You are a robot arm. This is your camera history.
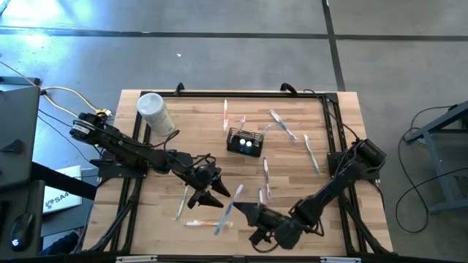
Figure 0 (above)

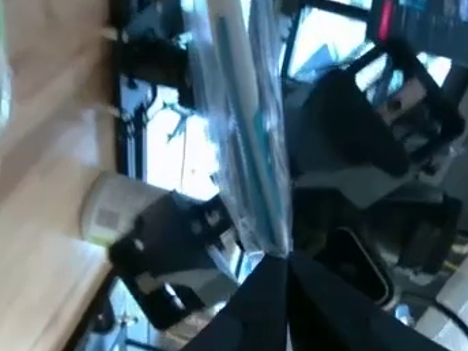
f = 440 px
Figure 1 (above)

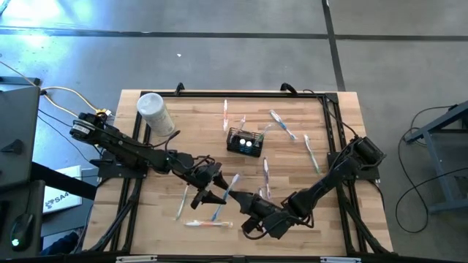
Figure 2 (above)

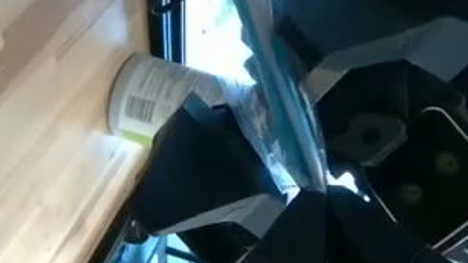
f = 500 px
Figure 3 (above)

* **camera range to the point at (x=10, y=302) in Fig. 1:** 47.8 cm
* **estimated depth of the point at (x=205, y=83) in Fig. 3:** 56.9 cm
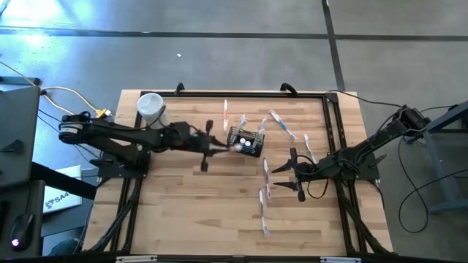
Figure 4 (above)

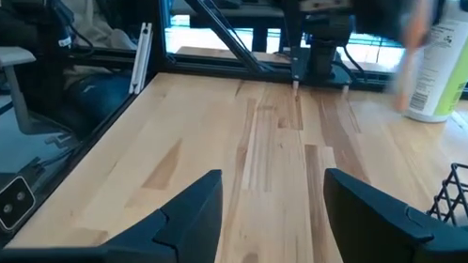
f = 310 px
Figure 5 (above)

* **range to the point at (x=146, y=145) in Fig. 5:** 46.2 cm
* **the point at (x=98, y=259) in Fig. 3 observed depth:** 66.5 cm
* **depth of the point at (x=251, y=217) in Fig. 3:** 17.7 cm
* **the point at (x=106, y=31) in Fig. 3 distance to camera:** 51.9 cm
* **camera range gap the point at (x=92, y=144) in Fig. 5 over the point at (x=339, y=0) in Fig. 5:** 18.0 cm
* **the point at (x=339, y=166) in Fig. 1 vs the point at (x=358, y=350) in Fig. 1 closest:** the point at (x=358, y=350) in Fig. 1
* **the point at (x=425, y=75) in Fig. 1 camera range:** 20.4 cm
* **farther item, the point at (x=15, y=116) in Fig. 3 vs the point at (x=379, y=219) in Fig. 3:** the point at (x=15, y=116) in Fig. 3
